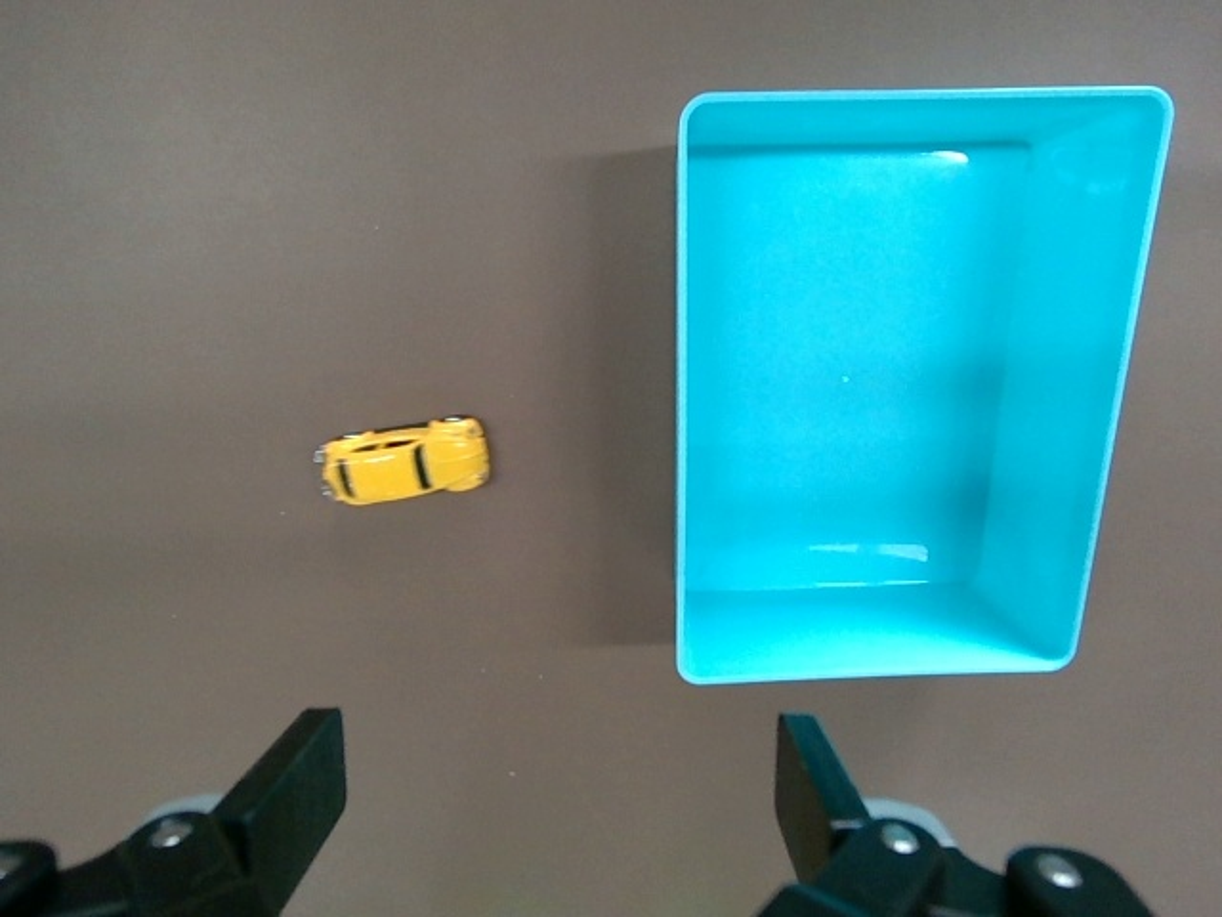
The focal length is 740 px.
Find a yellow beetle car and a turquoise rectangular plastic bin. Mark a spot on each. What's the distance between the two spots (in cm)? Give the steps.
Yellow beetle car: pixel (392, 463), depth ≈ 45.1 cm
Turquoise rectangular plastic bin: pixel (913, 266), depth ≈ 46.9 cm
Offset in the image plane ≈ 35.0 cm
Depth offset = 46.9 - 45.1 = 1.8 cm
Total distance = √(offset in the image plane² + depth offset²) = √(35.0² + 1.8²) = 35.0 cm
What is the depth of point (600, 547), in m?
0.519
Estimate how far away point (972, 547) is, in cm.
52.6
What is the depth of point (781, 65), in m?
0.433
